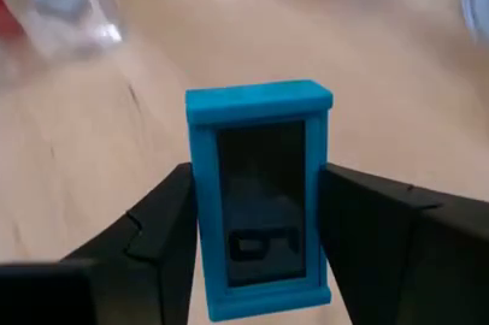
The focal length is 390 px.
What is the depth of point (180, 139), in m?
0.339
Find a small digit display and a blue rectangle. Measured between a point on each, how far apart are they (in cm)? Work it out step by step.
Small digit display: pixel (260, 148), depth ≈ 9.5 cm
Blue rectangle: pixel (263, 110), depth ≈ 9.1 cm
Gap in the image plane ≈ 0.9 cm
Depth gap = 9.5 − 9.1 = 0.4 cm
Distance = √(gap in the image plane² + depth gap²) = √(0.9² + 0.4²) = 1.0 cm
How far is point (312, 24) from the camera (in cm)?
39.9
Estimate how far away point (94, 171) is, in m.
0.330
